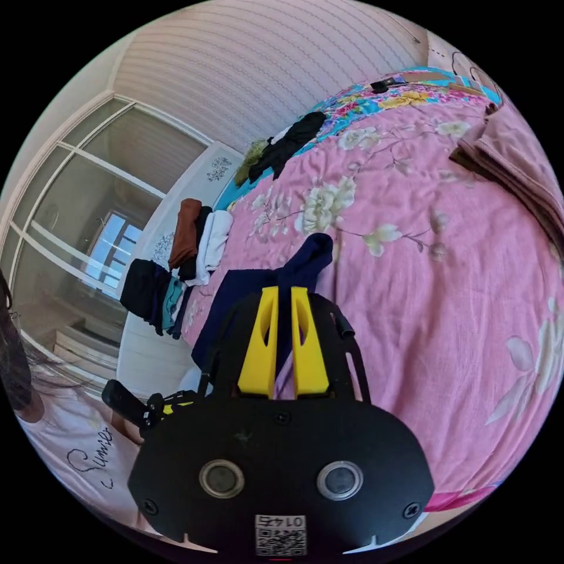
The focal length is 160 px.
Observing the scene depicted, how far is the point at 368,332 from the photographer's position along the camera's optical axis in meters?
0.164

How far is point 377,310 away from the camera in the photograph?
6.46 inches

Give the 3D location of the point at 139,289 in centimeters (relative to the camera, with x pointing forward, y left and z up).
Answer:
(60.0, 67.6, -0.5)

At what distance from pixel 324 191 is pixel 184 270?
61.6cm

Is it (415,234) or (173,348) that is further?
(173,348)

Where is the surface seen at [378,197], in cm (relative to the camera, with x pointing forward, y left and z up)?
(21.7, -15.3, 14.7)

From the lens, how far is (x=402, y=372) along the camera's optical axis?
0.124m

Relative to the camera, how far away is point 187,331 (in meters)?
0.641

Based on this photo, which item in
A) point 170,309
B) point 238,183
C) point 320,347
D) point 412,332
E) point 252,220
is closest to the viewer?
point 320,347

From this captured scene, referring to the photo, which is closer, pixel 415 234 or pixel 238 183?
pixel 415 234

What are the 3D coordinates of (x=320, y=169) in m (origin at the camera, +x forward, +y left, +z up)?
(0.361, -0.098, 0.312)

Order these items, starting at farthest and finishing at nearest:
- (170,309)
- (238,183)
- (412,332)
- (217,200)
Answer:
(217,200)
(238,183)
(170,309)
(412,332)

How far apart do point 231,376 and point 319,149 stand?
61.8 centimetres

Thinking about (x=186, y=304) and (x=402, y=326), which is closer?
(x=402, y=326)

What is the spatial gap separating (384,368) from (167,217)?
1568 millimetres

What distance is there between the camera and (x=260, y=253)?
16.81 inches

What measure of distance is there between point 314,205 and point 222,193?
1.419 m

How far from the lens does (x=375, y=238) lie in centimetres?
19.4

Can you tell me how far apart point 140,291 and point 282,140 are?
3.588ft

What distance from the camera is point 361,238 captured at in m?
0.210

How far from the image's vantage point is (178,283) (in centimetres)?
72.6

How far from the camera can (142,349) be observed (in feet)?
3.444

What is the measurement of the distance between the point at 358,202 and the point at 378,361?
0.801 ft
